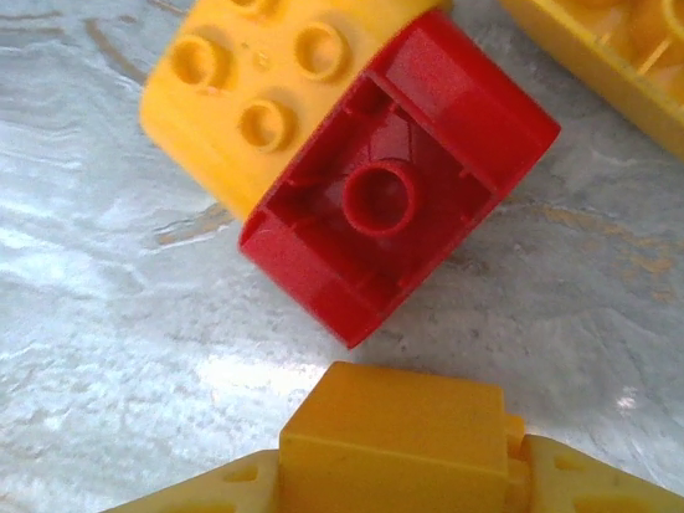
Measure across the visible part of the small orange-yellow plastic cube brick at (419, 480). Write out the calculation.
Real size ~ 3.8 cm
Edges: (278, 471), (510, 487)
Size in pixels = sqrt((510 - 278)**2 + (487 - 471)**2) = 233 px
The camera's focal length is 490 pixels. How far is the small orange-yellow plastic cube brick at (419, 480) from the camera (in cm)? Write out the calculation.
Distance from the camera = focal length * real size / size in pixels = 490 * 3.8 / 233 = 8.0 cm
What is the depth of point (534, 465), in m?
0.08
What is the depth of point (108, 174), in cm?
11.7
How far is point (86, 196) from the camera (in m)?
0.12
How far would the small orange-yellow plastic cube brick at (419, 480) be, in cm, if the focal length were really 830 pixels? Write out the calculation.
Distance from the camera = focal length * real size / size in pixels = 830 * 3.8 / 233 = 13.5 cm
